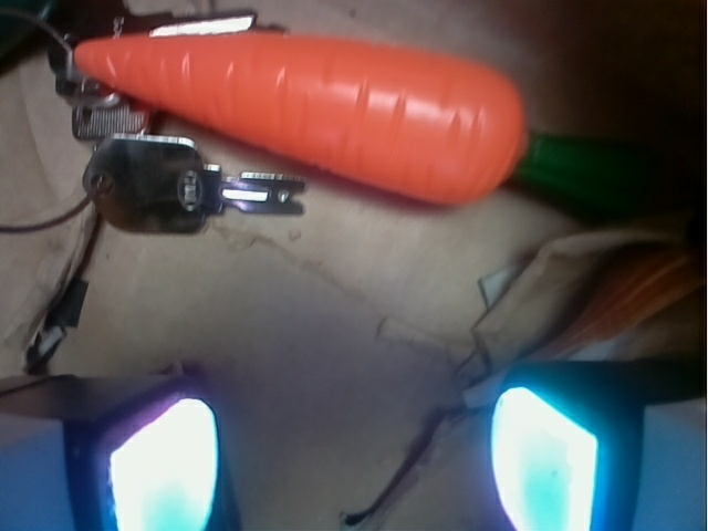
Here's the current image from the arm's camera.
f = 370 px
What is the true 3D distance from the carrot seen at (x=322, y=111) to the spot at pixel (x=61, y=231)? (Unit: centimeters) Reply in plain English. The 3D distance between the carrot seen at (x=322, y=111) and the spot at pixel (x=61, y=231) comes to 7.2 cm.
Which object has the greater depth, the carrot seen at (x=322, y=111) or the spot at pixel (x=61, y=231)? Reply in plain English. Of the carrot seen at (x=322, y=111) and the spot at pixel (x=61, y=231), the one with the larger depth is the spot at pixel (x=61, y=231).
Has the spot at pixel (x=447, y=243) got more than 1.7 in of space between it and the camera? yes
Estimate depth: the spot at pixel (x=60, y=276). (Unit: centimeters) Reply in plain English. The camera sees the spot at pixel (x=60, y=276) at a depth of 8.4 cm.
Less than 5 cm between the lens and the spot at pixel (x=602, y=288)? no
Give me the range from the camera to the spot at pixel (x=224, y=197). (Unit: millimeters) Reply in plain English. In this image, the depth of the spot at pixel (x=224, y=197) is roughly 87 mm.
